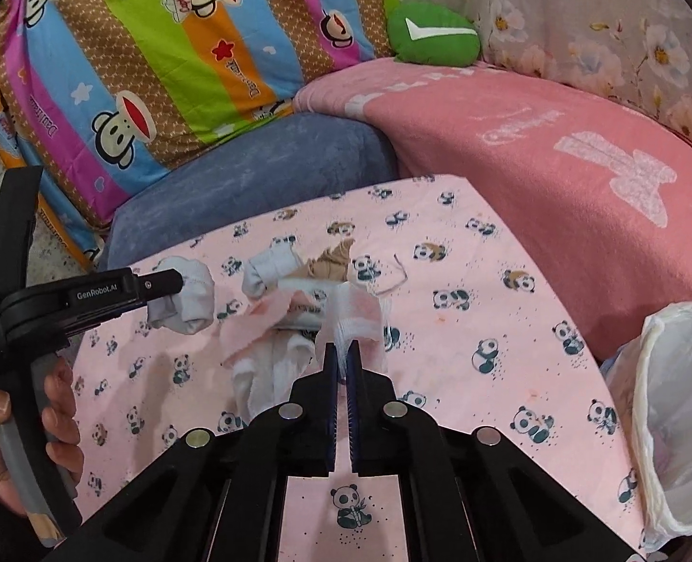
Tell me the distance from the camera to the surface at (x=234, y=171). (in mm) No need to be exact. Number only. 617
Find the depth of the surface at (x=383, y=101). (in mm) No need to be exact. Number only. 574
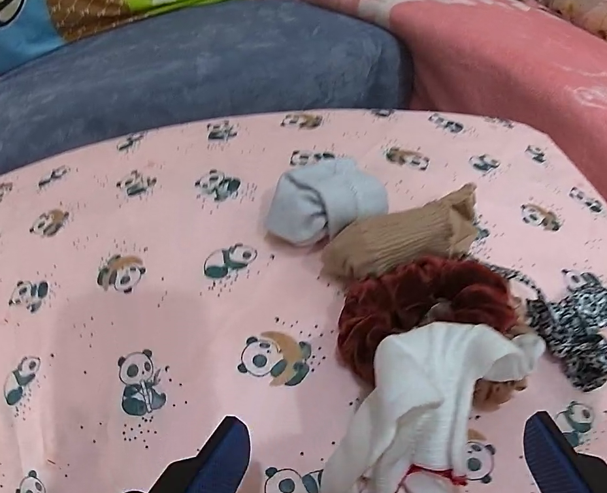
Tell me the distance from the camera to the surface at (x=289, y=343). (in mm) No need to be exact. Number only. 197
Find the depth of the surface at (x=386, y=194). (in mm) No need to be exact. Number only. 227
